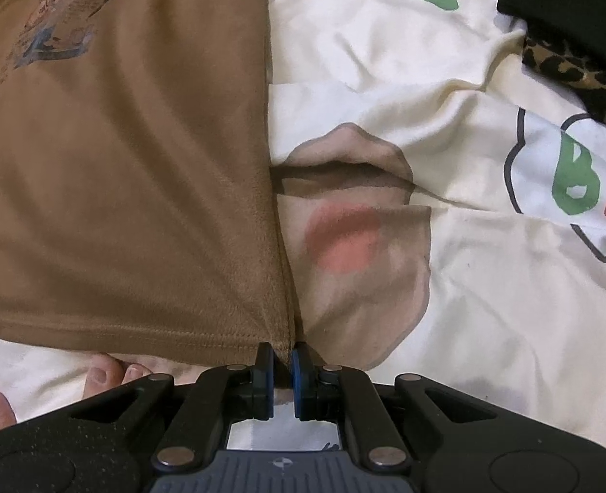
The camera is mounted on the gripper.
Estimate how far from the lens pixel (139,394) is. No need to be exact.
around 7 cm
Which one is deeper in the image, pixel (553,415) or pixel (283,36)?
pixel (283,36)
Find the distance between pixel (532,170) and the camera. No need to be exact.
around 15 cm
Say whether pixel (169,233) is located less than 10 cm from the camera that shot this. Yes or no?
no
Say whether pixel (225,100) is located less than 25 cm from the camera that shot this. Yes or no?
yes
